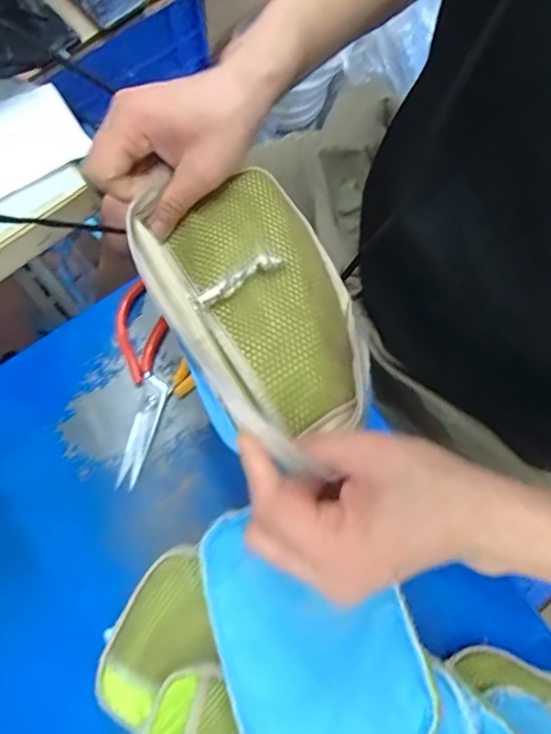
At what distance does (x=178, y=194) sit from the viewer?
0.365 meters

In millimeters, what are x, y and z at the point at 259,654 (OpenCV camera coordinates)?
(-12, 216, 402)

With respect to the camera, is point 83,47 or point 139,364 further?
point 83,47

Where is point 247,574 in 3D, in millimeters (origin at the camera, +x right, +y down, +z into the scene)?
(-22, 167, 432)

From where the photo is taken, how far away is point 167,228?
37.8cm

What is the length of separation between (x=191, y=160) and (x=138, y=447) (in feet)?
0.810

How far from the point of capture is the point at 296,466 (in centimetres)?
28.3

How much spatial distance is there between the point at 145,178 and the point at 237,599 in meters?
0.320

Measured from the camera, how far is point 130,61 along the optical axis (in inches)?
35.42

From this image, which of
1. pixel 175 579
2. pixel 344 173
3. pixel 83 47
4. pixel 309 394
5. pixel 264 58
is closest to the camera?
pixel 309 394

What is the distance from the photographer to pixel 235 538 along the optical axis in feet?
1.457

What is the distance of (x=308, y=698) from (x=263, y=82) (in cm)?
42.9

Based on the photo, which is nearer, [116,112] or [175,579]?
[116,112]

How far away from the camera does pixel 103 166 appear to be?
1.108 feet

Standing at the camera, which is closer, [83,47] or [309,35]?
[309,35]

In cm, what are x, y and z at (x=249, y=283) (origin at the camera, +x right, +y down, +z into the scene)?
(-1.7, -5.4, 34.7)

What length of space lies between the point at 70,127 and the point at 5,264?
0.150 m

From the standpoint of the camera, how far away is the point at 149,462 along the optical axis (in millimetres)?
473

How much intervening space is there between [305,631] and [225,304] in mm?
254

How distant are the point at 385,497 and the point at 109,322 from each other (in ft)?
1.123

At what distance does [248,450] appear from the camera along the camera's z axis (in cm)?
28.6

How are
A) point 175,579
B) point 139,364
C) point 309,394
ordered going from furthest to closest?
point 139,364
point 175,579
point 309,394

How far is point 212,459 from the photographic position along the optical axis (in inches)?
18.64
